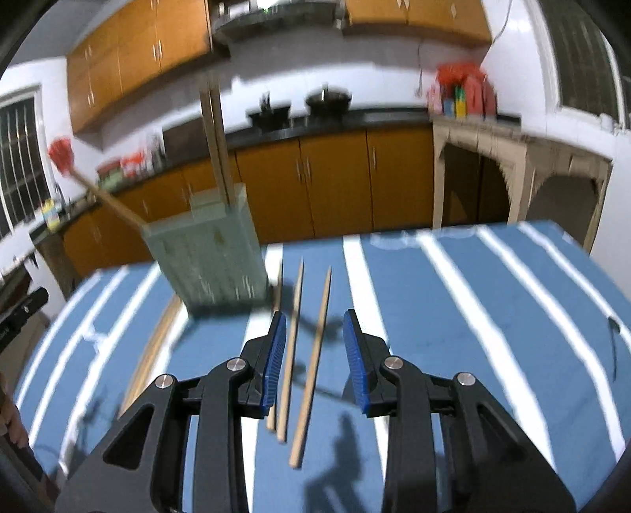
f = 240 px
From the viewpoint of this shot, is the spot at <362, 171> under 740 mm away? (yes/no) no
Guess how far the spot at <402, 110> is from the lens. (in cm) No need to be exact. It's about 158 cm away.
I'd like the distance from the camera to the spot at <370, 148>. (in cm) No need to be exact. I'd estimate 126 cm.
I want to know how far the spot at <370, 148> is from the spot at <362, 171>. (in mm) Somewhere around 150 mm.
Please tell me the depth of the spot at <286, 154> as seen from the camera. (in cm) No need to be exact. Estimated at 129 cm.
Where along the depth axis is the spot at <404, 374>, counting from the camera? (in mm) The depth is 71 mm.
